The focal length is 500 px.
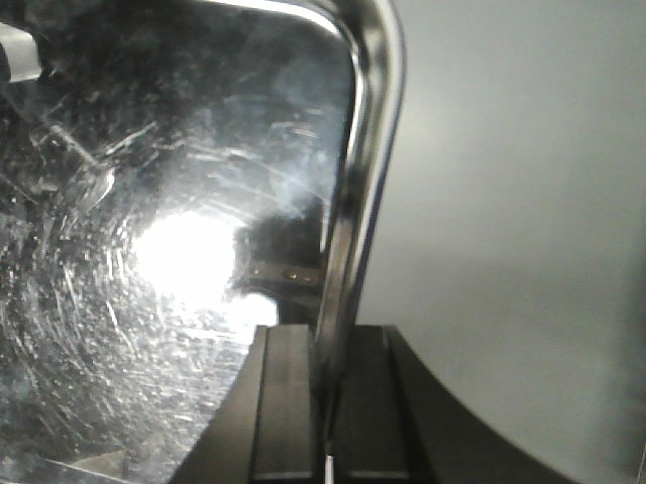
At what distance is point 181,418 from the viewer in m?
0.148

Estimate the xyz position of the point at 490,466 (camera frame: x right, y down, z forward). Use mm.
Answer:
(22, 31, 64)

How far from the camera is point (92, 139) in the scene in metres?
0.142

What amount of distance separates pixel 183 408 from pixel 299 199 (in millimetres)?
71

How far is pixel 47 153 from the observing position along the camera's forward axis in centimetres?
14.5

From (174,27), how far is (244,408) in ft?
0.334

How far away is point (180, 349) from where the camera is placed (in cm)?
14.5

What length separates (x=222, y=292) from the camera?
143 mm

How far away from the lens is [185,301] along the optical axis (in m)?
0.144

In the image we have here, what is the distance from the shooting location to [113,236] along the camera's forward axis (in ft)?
0.473

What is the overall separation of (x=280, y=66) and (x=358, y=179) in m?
0.037

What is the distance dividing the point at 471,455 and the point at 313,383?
1.35 inches

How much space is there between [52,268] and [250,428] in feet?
0.319

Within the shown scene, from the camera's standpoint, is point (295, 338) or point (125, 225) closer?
point (295, 338)

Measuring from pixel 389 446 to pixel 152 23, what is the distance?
0.392 feet

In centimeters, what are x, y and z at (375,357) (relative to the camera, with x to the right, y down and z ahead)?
(1.1, 2.6, 9.9)

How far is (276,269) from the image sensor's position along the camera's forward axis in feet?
0.458

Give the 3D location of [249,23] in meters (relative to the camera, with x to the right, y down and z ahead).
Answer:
(-0.019, -0.054, 0.133)

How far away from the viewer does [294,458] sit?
0.075m

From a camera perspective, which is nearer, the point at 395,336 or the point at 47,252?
the point at 395,336

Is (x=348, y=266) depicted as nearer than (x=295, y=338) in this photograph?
No
